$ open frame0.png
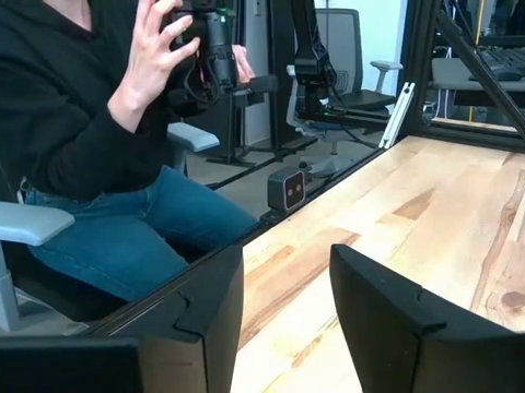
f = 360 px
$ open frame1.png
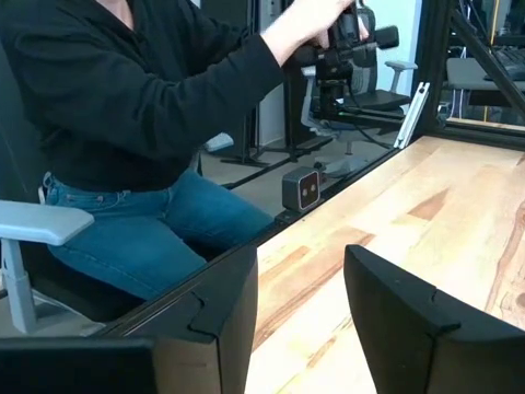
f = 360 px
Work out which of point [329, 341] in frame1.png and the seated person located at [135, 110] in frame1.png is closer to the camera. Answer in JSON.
{"value": "point [329, 341] in frame1.png"}
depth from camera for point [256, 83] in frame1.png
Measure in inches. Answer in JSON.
{"value_in": 18.3}
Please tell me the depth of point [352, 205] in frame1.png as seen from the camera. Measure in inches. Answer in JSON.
{"value_in": 19.2}
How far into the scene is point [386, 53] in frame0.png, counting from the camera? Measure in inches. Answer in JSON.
{"value_in": 97.6}
